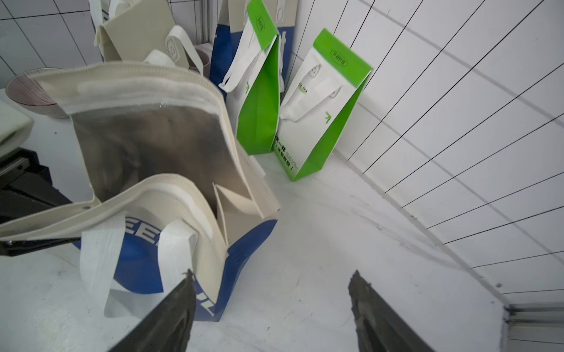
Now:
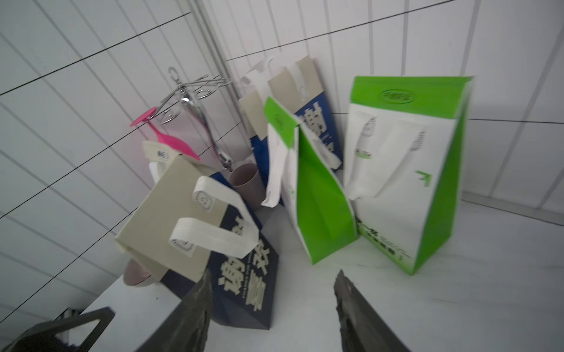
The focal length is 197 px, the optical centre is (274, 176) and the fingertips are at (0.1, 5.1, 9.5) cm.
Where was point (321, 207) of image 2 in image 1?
[259, 113]
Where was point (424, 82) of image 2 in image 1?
[355, 58]
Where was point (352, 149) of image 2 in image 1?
[297, 81]
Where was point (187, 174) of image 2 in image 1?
[166, 14]
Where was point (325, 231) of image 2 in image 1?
[253, 134]
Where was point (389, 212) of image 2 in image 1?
[298, 136]
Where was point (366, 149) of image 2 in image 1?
[305, 85]
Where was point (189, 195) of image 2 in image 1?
[163, 35]
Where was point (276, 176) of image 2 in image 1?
[241, 68]
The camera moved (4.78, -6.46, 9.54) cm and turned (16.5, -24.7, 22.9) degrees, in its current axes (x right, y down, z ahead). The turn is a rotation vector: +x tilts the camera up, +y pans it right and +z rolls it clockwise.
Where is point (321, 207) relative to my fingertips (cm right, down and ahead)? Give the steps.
Match in image 1: (259, 113)
Lens distortion: small, but non-square pixels can throw off triangulation
Estimated depth ≈ 30.5 cm
Right of the camera ≈ 7.3 cm
Down from the camera ≈ 4.5 cm
From the fingertips = (right, down, depth) - fingertips = (7.3, 4.5, 30.5) - (0.1, 5.1, 9.5) = (7.2, -0.6, 21.0) cm
If I closed now, would that point be between the fingertips? no
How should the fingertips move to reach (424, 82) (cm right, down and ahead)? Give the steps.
Match in image 1: (355, 58)
Lens distortion: small, but non-square pixels can throw off triangulation
Estimated depth ≈ 18.4 cm
Right of the camera ≈ 14.1 cm
Down from the camera ≈ -8.2 cm
From the fingertips = (right, down, depth) - fingertips = (14.1, -8.2, 18.4) - (0.1, 5.1, 9.5) = (14.0, -13.3, 8.9) cm
If I closed now, would that point be between the fingertips? no
